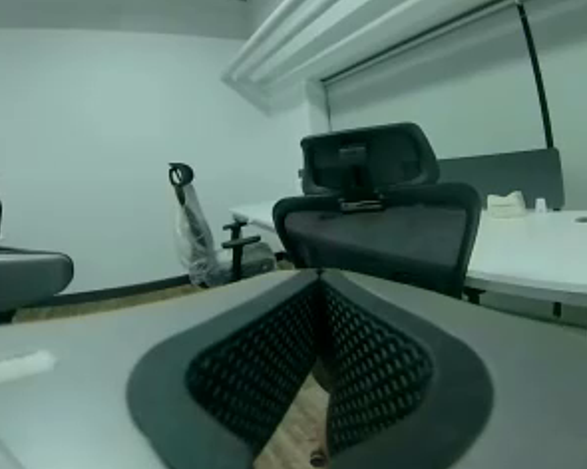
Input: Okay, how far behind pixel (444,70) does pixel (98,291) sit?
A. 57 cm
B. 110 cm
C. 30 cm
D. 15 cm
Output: B.
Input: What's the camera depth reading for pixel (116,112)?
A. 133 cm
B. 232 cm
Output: B.
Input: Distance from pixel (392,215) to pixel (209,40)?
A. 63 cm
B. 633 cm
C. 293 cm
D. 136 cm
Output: C.
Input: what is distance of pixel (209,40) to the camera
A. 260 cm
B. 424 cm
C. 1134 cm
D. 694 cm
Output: A.
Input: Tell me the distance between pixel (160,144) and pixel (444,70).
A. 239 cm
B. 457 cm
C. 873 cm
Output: A.
